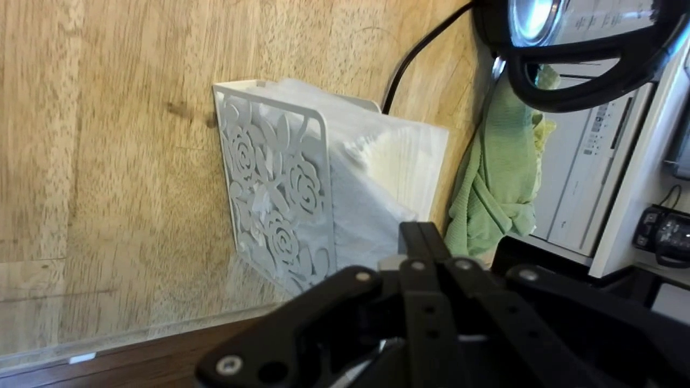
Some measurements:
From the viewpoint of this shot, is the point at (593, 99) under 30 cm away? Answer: No.
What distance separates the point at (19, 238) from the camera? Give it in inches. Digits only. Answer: 10.1
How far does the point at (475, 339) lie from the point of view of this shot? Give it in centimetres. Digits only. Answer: 9.7
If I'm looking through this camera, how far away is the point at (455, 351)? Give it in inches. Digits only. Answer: 3.2
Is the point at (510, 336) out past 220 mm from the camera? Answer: No.
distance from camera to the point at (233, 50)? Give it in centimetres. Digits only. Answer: 31.0
